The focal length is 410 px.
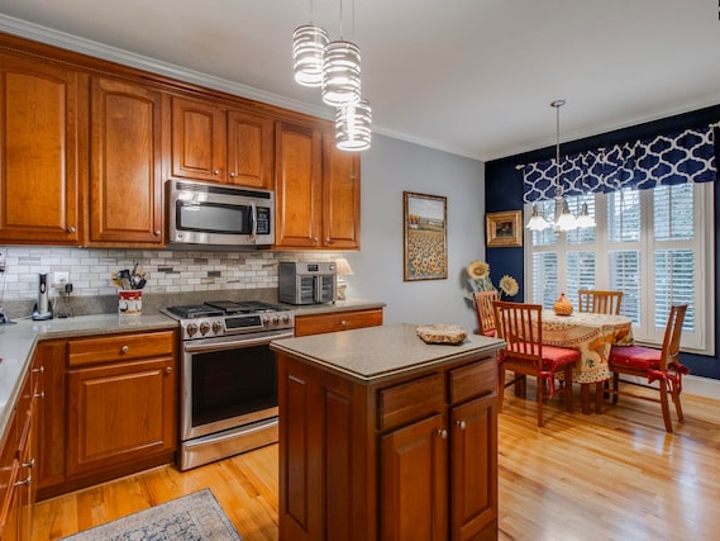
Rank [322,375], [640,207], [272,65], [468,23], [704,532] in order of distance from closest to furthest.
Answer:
1. [322,375]
2. [704,532]
3. [468,23]
4. [272,65]
5. [640,207]

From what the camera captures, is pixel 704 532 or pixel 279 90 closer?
pixel 704 532

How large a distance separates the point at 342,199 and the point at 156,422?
7.15 ft

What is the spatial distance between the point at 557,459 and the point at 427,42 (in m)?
2.71

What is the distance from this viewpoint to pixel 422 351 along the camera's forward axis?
1580 mm

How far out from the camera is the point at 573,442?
280 cm

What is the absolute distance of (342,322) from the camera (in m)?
3.20

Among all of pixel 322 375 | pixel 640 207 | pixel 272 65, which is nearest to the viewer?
pixel 322 375

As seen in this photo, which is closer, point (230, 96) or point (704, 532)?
point (704, 532)

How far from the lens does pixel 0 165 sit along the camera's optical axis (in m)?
2.13

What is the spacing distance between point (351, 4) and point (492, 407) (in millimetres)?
2098

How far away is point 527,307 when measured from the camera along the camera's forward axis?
3038 mm

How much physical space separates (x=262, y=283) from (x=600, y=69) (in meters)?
2.99

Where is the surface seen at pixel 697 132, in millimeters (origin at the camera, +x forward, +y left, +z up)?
(3581, -2908, 1188)

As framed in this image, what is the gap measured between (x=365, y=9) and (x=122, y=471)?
2914 millimetres

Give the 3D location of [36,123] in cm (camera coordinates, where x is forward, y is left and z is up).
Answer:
(223, 180, 81)

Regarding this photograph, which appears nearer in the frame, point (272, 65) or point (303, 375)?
point (303, 375)

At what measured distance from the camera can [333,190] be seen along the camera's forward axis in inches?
137

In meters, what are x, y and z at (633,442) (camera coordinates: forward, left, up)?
(2.80, -1.85, -1.16)

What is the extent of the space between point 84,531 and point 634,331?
14.8ft

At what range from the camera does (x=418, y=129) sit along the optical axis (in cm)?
420

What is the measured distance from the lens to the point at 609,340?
10.4 ft

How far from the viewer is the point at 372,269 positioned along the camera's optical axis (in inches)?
161
